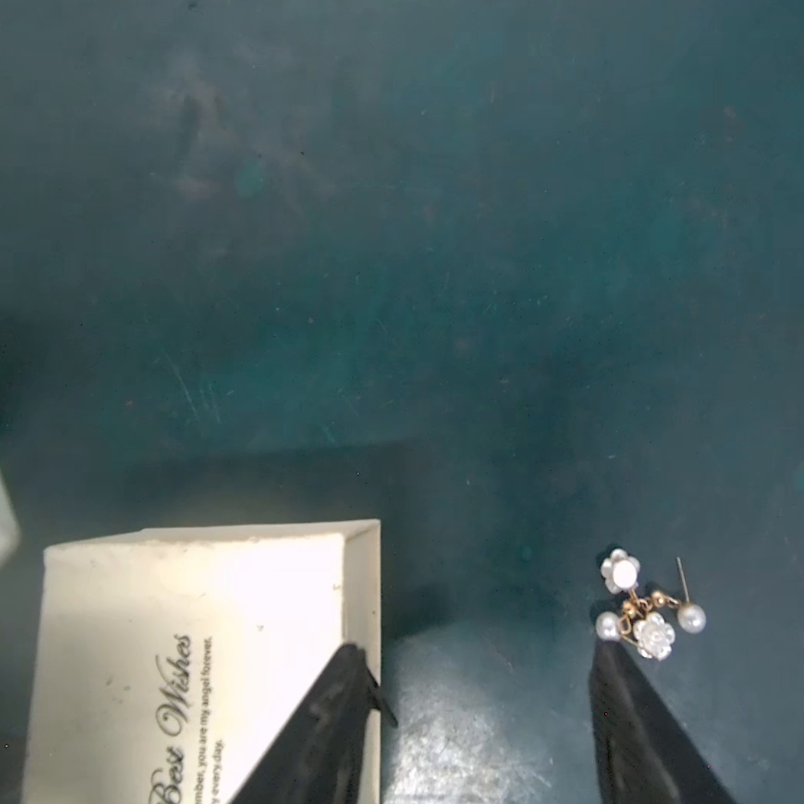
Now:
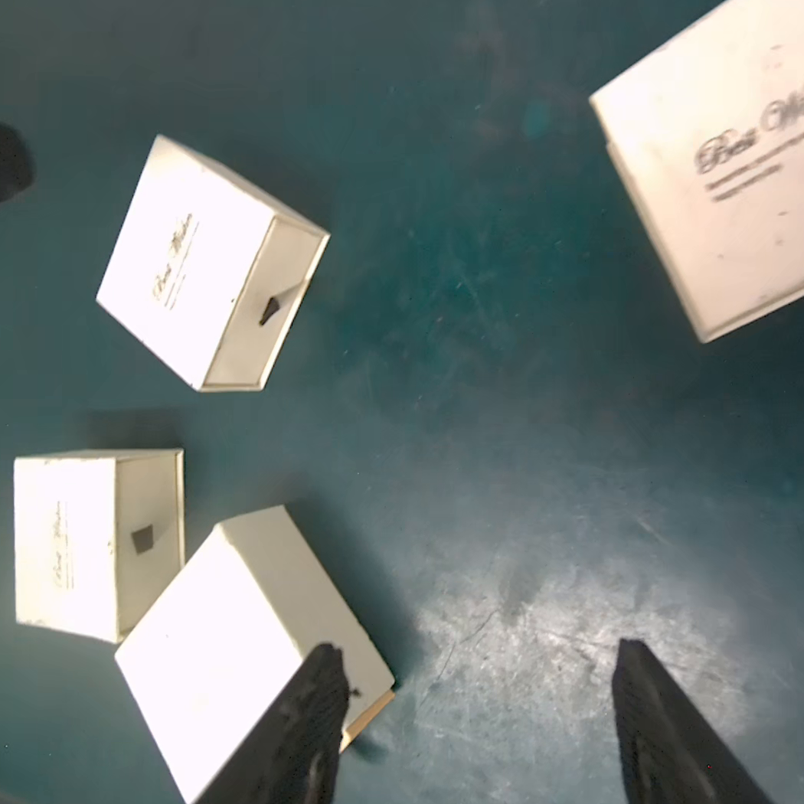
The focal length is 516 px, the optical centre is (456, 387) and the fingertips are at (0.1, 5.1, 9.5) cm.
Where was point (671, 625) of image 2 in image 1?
[423, 746]
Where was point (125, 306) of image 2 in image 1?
out of view
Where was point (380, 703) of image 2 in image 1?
out of view
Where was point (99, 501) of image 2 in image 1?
out of view
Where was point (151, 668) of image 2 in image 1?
out of view
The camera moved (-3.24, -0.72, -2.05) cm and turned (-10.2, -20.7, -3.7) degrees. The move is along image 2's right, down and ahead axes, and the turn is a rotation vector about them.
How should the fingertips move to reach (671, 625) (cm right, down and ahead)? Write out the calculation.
Match in image 1: (423, 746)
Lens distortion: small
With the camera's turn undone = (423, 746) rotated by (10.2, 20.7, 3.7) degrees = (589, 636)
Disparity in x = 589 - 671 = -82 px
Pixels from centre = 589 - 456 = 133 px
Depth = (focal length * move right - pixels from centre * move ahead) / disparity = (516 * (-3.24) - 133 * (-2.05)) / (-82) = (-1671.84 - (-272.65)) / (-82) = -1399.19 / (-82) = 17.1 cm
Right of the camera ≈ 7.1 cm
Down from the camera ≈ 7.4 cm
From the fingertips = (right, down, depth) - fingertips = (7.1, 7.4, 17.1) - (0.1, 5.1, 9.5) = (7.0, 2.3, 7.6) cm
Would closing now pinch that exact spot? no
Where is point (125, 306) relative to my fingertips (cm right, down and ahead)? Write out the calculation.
Match in image 1: out of view, so can't triangulate
Estimated depth ≈ 23.7 cm
Right of the camera ≈ -15.2 cm
Down from the camera ≈ -3.4 cm
From the fingertips = (right, down, depth) - fingertips = (-15.2, -3.4, 23.7) - (0.1, 5.1, 9.5) = (-15.3, -8.5, 14.2) cm
Would closing now pinch that exact spot? no
